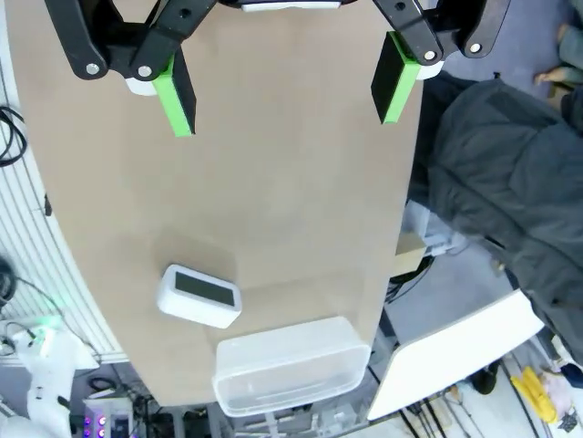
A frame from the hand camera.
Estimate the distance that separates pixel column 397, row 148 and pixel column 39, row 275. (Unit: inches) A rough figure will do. 32
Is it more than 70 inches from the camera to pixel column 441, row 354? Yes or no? no
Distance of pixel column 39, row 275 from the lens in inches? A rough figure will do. 24
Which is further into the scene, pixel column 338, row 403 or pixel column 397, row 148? pixel column 338, row 403
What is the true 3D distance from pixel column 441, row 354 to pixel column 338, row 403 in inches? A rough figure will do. 98
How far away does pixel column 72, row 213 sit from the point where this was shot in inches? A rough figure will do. 17
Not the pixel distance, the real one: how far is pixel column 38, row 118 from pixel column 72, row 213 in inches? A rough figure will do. 6
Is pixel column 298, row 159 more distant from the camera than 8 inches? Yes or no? yes
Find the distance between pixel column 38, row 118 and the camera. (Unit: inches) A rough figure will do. 14
